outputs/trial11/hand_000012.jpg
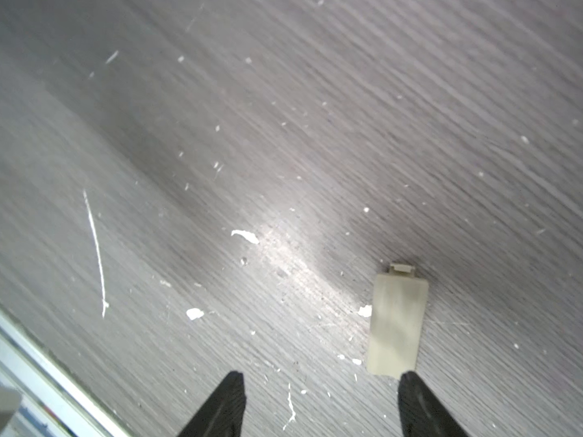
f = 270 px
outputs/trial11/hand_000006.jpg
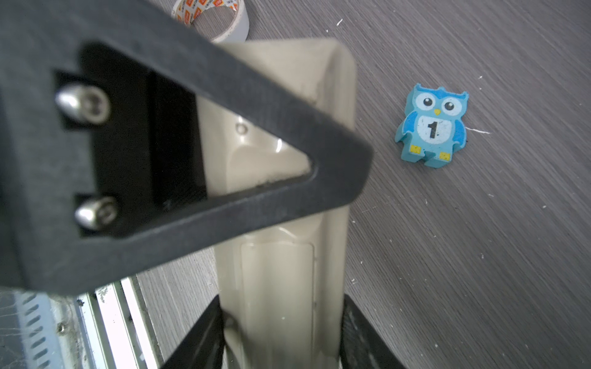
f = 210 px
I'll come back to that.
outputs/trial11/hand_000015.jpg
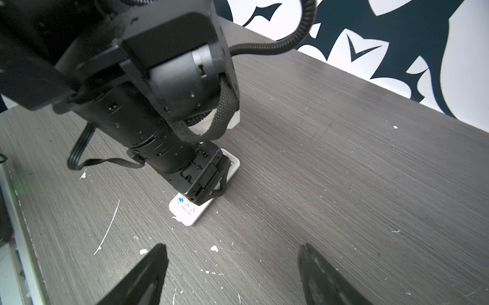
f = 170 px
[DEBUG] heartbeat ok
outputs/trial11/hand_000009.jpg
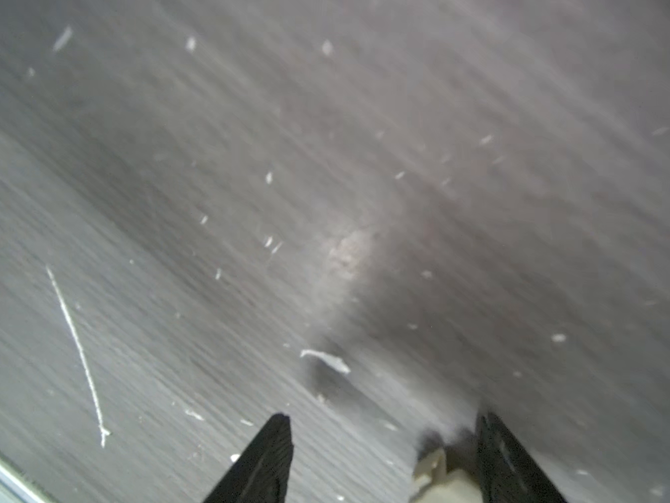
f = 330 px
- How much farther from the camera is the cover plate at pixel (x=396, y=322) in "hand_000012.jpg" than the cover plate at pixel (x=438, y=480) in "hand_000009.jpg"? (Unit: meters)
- 0.028 meters
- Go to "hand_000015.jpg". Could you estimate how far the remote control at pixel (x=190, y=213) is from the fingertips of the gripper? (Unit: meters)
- approx. 0.177 meters
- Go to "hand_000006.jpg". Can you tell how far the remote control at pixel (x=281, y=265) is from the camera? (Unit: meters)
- approx. 0.064 meters
